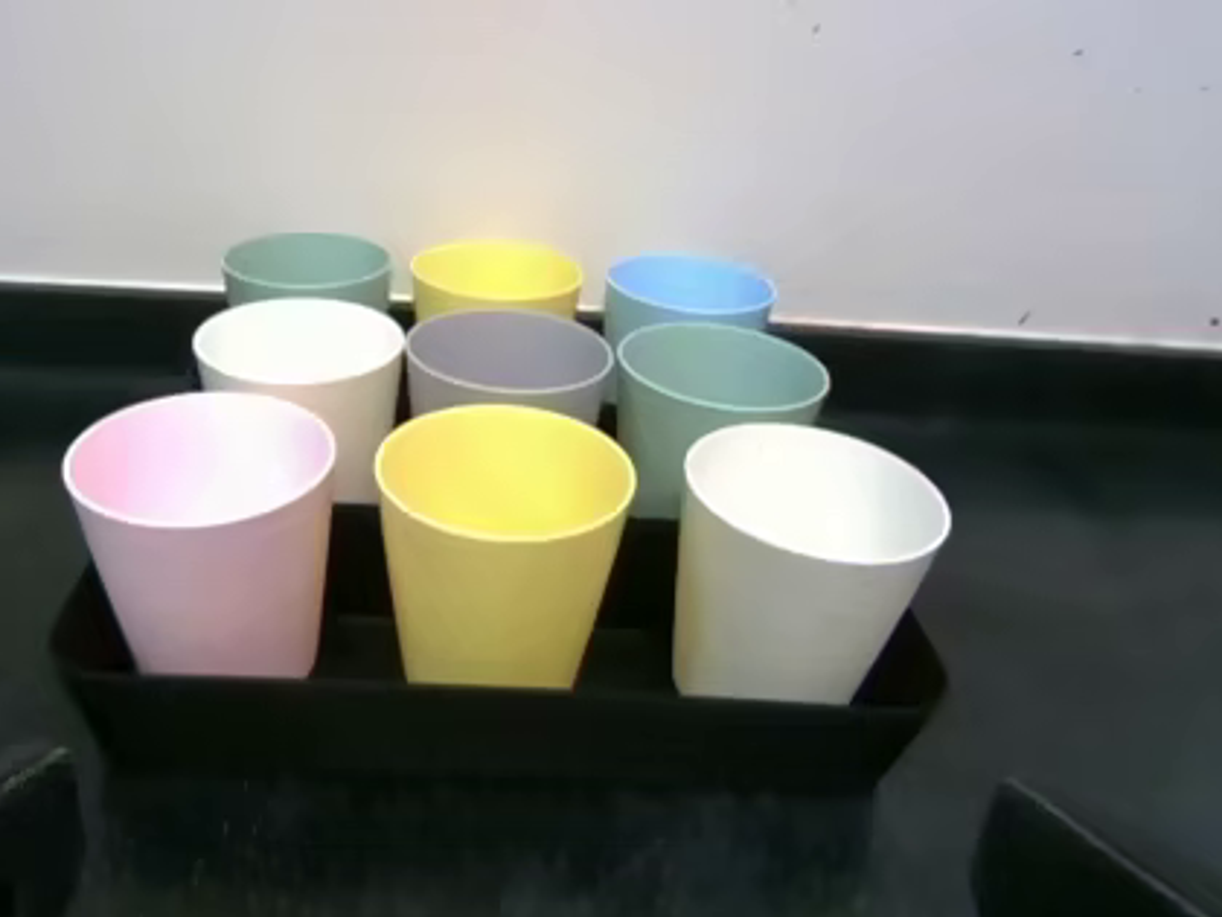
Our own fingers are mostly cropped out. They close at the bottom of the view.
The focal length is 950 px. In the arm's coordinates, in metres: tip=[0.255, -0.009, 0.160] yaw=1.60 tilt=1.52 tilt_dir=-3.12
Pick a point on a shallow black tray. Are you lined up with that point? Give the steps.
Shallow black tray: pixel (501, 726)
Where the gripper would land if lowered vertically: below the image
Error right in the image ≈ 0.005 m
Error up in the image ≈ 0.144 m
Image right, in the arm's axes = (cos(yaw), sin(yaw)) = (cos(1.60), sin(1.60)) = (-0.029, 1.000)
Image up, in the arm's axes = (-sin(yaw), cos(yaw)) = (-1.000, -0.029)
Move = error right × image right + error up × image up = 0.005 × (-0.029, 1.000) + 0.144 × (-1.000, -0.029) = (-0.144, 0.001) m
Goal = tip + move = (0.255, -0.009) + (-0.144, 0.001) = (0.111, -0.008) m
Length of the move = √((-0.144)² + 0.001²) = 0.144 m
Lined up (within 0.02 m)? 0.144 ≥ 0.02, so no
